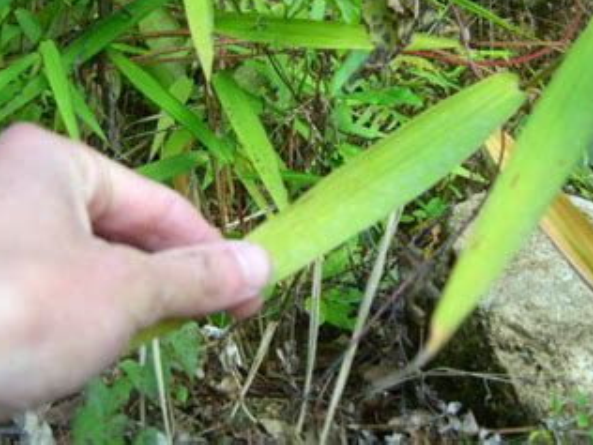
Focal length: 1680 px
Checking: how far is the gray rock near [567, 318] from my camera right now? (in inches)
The camera is 48.7 in from the gray rock near [567, 318].
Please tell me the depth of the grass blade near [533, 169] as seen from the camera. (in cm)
Around 73.3 cm.
